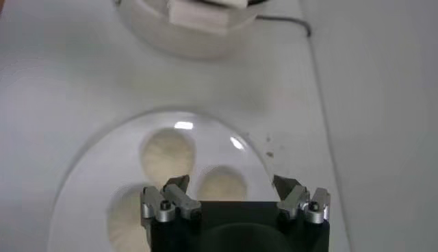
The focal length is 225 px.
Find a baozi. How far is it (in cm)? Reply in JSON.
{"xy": [220, 183], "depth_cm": 36.1}
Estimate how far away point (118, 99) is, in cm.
34.6
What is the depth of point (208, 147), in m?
0.37
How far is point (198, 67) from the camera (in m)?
0.39
